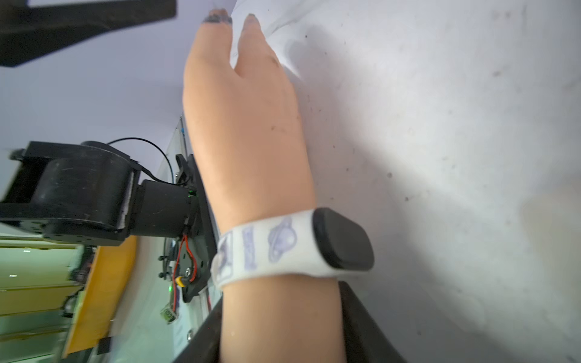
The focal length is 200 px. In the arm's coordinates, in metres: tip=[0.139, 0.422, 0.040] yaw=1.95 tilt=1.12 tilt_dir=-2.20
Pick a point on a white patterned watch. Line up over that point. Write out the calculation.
White patterned watch: pixel (269, 247)
Spot straight below the gripper: (323, 290)
Gap right in the picture: about 0.026 m (as if seen from straight overhead; perspective puts the point's pixel left of the landing spot)
Gap up in the picture: about 0.016 m
Picture right, in the arm's axes = (cos(yaw), sin(yaw)) = (cos(1.95), sin(1.95)) = (-0.370, 0.929)
Picture up, in the arm's axes = (-sin(yaw), cos(yaw)) = (-0.929, -0.370)
Move = gap right * picture right + gap up * picture up = 0.026 * (-0.370, 0.929) + 0.016 * (-0.929, -0.370) = (-0.024, 0.018) m
Goal = tip + move = (0.139, 0.422) + (-0.024, 0.018) = (0.115, 0.440) m
Distance to move = sqrt((-0.024)^2 + 0.018^2) = 0.030 m
Lined up already (within 0.02 m)? 0.030 >= 0.02, so no
